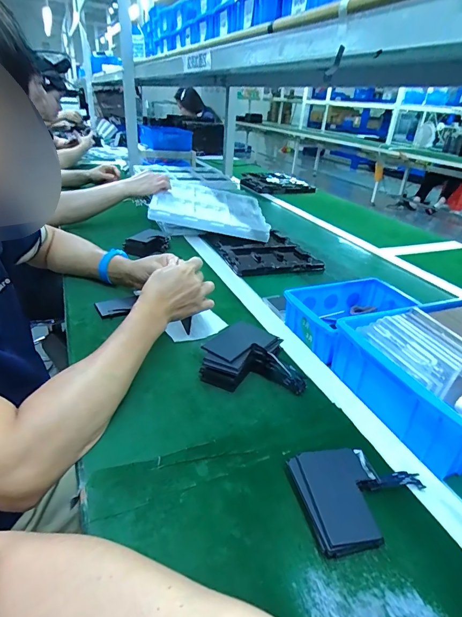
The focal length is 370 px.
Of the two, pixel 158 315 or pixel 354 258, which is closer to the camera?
pixel 158 315

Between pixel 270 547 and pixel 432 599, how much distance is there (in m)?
0.128

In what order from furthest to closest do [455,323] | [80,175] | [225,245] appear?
[80,175]
[225,245]
[455,323]

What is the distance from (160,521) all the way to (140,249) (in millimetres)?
641

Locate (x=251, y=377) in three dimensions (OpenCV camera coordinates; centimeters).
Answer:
(2.8, 9.4, 49.9)

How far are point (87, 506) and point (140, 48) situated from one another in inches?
73.44

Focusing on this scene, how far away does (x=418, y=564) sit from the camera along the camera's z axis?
0.306 metres

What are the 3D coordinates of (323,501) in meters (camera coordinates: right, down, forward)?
(0.083, 0.173, 0.329)

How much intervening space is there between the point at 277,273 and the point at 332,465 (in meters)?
0.537

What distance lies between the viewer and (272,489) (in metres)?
0.354

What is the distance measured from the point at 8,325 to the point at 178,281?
31.0cm

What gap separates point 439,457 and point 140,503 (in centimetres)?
29.9

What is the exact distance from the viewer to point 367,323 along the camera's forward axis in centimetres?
50.1

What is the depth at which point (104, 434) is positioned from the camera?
39.4 centimetres

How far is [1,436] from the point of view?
317 millimetres

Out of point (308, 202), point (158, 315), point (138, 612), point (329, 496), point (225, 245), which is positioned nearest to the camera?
point (138, 612)

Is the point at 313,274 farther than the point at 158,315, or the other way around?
the point at 313,274

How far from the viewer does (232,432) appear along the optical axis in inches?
16.21

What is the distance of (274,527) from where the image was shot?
0.322 m

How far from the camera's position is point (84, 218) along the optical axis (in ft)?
3.203

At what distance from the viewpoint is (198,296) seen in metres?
0.509

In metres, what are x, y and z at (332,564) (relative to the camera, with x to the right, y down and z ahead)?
(0.082, 0.208, 0.298)
